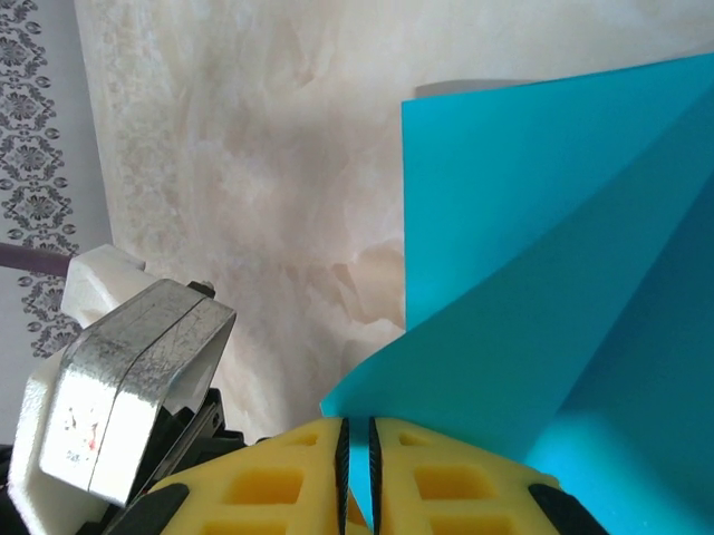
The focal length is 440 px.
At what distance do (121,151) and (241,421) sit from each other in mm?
301

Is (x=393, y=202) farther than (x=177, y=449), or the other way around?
(x=177, y=449)

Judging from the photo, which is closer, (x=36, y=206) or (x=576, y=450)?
(x=576, y=450)

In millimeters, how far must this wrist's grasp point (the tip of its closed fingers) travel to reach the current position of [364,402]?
7

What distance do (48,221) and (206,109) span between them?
0.439 meters

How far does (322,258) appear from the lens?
164mm

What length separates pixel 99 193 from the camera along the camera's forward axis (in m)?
0.572

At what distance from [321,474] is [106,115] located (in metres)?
0.499

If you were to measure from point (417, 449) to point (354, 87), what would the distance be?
0.106m

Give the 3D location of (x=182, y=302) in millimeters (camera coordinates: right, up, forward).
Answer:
(-47, -8, 118)

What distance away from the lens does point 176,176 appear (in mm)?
292

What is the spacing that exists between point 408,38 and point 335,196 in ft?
0.183

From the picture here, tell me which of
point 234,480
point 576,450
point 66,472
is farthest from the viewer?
point 66,472

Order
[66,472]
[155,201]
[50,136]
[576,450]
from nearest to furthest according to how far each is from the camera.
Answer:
[576,450]
[66,472]
[155,201]
[50,136]

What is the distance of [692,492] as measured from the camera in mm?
77

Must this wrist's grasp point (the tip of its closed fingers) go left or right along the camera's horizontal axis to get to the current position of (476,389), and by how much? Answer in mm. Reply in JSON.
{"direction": "right", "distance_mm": 23}

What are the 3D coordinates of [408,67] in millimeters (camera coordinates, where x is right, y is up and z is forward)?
(14, 54, 115)

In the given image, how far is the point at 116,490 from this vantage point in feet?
0.365

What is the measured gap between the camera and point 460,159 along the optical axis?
10.6cm

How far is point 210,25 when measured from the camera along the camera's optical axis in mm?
211

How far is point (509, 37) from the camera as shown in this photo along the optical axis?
0.092m

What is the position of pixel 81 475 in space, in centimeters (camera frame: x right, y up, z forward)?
(-7.1, -5.2, 11.1)

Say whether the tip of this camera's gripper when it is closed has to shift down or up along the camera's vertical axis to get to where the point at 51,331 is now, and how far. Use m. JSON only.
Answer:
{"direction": "down", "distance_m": 0.042}

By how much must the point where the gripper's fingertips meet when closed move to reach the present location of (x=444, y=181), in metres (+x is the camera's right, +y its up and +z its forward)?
(0.021, 0.058, 0.018)

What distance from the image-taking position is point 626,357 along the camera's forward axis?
0.078m

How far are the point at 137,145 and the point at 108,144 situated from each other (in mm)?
133

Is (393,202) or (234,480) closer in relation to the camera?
(234,480)
